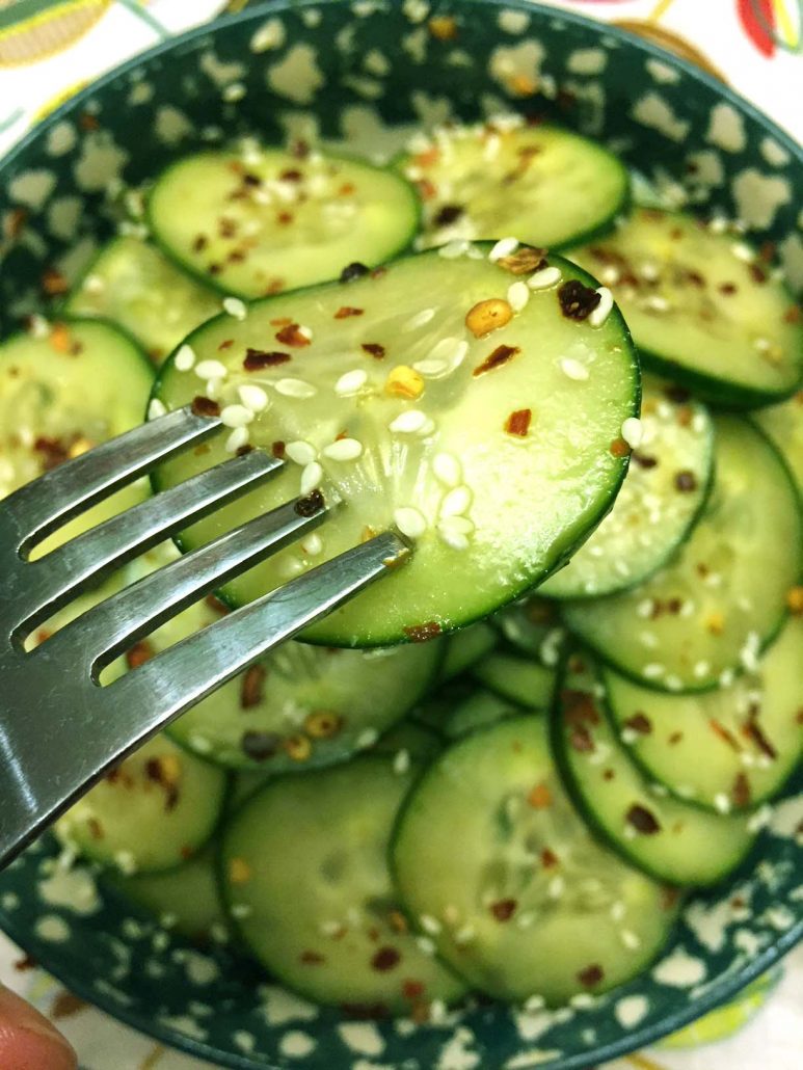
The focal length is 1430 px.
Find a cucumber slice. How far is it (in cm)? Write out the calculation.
Position in the image: (422, 430)
Edge pixels: (161, 469), (632, 413)
Apparent size = √((632 - 161)² + (469 - 413)²) = 474 px
Real size ≈ 5.3 cm
Depth = focal length · real size / apparent size = 1430 · 5.3 / 474 = 16.0 cm
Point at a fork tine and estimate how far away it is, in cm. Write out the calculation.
Position in the image: (250, 635)
Edge pixels: (123, 727), (402, 541)
Apparent size = √((402 - 123)² + (727 - 541)²) = 335 px
Real size ≈ 3.6 cm
Depth = focal length · real size / apparent size = 1430 · 3.6 / 335 = 15.4 cm
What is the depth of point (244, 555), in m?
0.156
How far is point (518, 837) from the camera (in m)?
0.209
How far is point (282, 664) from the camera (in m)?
0.203
